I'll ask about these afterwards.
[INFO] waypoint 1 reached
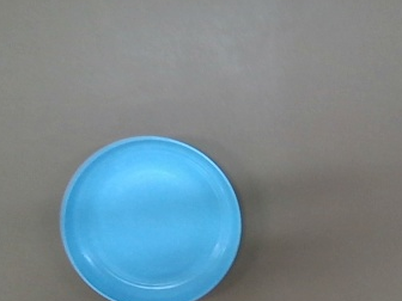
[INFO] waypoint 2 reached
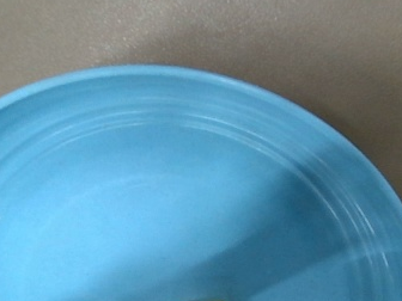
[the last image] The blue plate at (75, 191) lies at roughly seven inches from the camera.
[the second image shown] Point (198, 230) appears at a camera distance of seven inches.
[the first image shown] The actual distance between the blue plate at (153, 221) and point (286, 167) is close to six inches.
